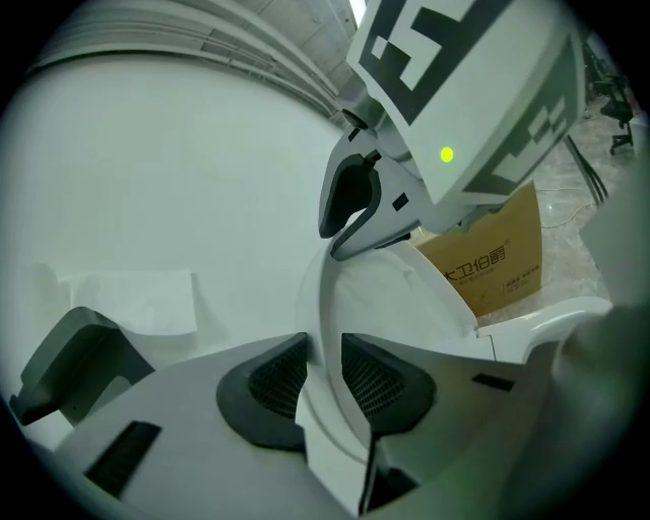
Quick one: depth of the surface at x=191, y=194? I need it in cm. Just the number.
23.1
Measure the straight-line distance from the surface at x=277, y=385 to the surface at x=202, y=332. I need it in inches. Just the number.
7.3
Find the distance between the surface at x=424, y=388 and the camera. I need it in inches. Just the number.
1.7
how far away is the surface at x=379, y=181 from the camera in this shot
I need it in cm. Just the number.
8.8
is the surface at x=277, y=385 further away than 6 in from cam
Nope
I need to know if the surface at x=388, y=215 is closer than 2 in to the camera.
Nope
